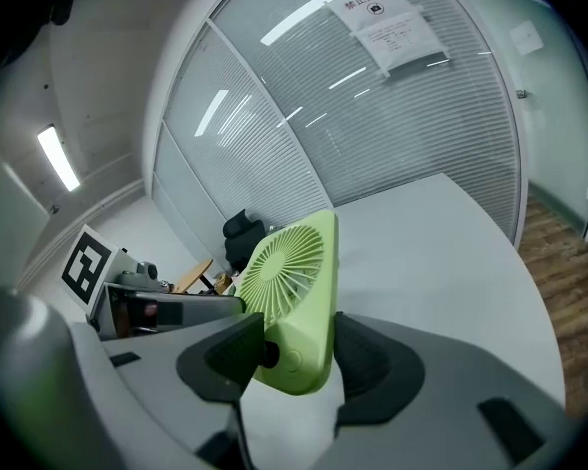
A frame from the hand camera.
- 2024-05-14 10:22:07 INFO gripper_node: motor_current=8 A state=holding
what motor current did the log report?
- 8 A
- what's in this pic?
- A wrist or hand-held camera view of a gripper holding a small light green fan over a white surface in an office-like room.
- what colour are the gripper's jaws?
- Black or dark grey
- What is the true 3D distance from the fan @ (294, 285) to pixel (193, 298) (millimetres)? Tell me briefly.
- About 83 millimetres apart.
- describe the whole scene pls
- A dark-jawed gripper holds a small handheld-style fan above a white tabletop in an indoor room. Behind it are glass partitions with blinds, a black chair and a black-and-white square marker on the left. There's a lit ceiling light at upper left and wood-look flooring on the right.
